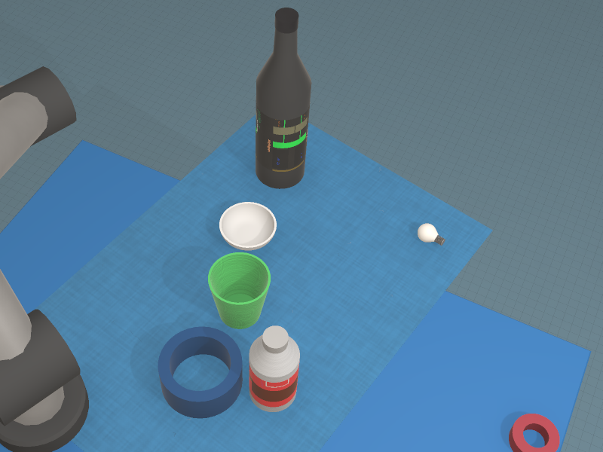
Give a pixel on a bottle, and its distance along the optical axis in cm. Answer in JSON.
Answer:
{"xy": [273, 370], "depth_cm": 100.4}

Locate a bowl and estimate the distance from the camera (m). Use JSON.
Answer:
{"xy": [247, 226], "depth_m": 1.252}

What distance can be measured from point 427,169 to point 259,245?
1040 millimetres

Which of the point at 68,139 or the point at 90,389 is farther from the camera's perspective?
the point at 68,139

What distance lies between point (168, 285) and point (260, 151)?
9.39 inches

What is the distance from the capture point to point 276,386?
1027 millimetres

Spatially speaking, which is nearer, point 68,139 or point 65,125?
point 65,125

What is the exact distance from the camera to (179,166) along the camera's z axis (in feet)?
6.980

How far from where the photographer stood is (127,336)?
113.9cm

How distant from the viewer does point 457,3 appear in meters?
2.561

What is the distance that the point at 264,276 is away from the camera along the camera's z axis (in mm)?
1124

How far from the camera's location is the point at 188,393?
41.02 inches

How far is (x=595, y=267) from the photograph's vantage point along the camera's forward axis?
2.006m

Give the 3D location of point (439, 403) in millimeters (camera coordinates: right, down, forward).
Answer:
(177, 228, 1103)

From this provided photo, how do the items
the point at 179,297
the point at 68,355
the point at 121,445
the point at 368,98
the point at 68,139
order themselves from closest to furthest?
the point at 68,355
the point at 121,445
the point at 179,297
the point at 68,139
the point at 368,98

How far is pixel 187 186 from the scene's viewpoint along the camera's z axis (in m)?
1.297

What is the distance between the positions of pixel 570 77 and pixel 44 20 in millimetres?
1486

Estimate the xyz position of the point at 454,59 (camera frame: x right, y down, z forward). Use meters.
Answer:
(0.431, -0.467, 2.411)

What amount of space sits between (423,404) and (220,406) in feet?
0.855
